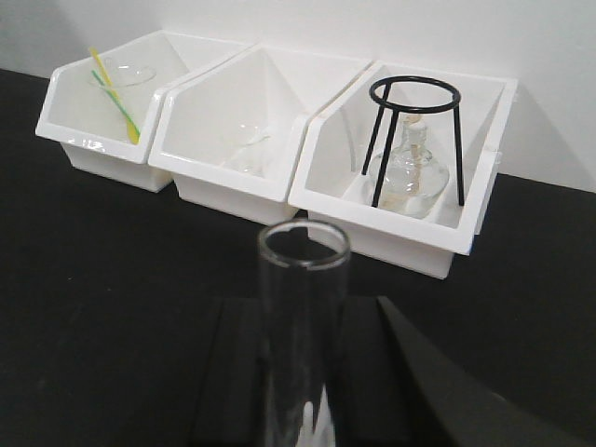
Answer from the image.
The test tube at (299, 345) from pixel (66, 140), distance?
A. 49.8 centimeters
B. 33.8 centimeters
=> A. 49.8 centimeters
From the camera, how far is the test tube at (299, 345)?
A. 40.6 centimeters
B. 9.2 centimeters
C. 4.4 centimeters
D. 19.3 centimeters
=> B. 9.2 centimeters
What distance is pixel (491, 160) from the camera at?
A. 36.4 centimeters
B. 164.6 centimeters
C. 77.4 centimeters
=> A. 36.4 centimeters
